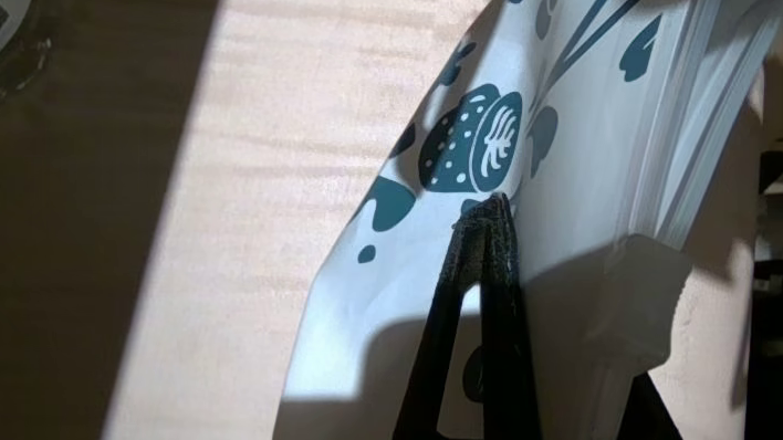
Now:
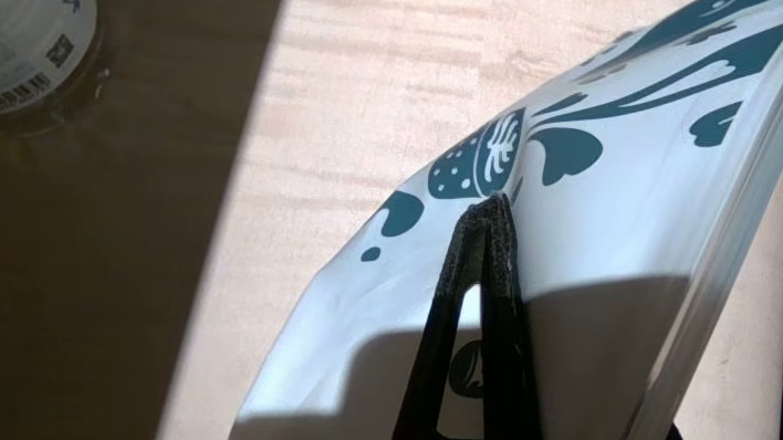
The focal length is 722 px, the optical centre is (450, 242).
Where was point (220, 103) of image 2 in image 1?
[168, 72]
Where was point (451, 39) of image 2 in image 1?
[405, 0]
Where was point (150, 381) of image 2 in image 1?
[101, 357]
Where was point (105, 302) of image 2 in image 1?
[53, 278]
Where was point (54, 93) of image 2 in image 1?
out of view
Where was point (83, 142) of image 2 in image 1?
[27, 115]
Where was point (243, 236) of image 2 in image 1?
[193, 207]
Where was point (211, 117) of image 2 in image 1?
[159, 86]
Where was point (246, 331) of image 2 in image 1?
[197, 303]
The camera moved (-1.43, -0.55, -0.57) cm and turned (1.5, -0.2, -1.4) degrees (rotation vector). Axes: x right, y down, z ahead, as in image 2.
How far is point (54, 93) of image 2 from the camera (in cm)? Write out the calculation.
Same point in image 1: out of view, so can't triangulate
Depth ≈ 23.7 cm
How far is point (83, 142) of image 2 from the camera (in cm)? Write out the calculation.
Same point in image 1: (27, 115)
Lens distortion: small
With the camera's turn undone = (27, 115) rotated by (-1.5, 0.2, 1.4) degrees = (35, 124)
Parallax in x = 35 - 83 = -48 px
Pixels from centre = 35 - 450 = -415 px
Depth = (focal length × move right - pixels from centre × move ahead) / parallax = (722 × (-1.43) - (-415) × (-0.57)) / (-48) = (-1032.46 - 236.55) / (-48) = -1269.01 / (-48) = 26.4 cm
